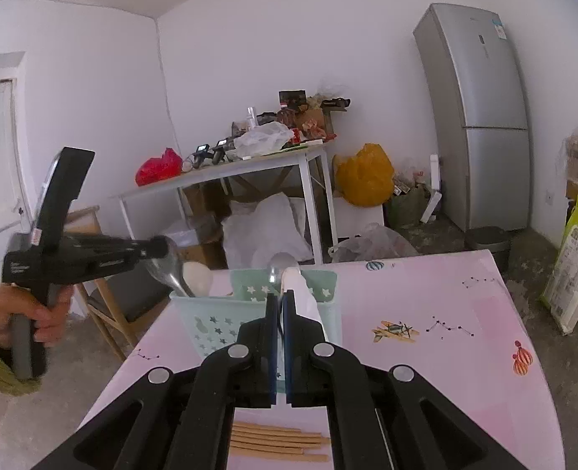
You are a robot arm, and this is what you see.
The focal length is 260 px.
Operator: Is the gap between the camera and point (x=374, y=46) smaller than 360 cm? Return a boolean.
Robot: true
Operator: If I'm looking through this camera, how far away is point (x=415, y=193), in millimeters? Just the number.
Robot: 1724
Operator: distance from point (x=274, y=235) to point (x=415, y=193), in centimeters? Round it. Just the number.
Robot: 108
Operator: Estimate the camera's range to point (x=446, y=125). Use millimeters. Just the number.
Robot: 1510
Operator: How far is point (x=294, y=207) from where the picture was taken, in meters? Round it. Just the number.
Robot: 1.63
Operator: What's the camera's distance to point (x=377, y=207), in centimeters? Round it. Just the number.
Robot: 168
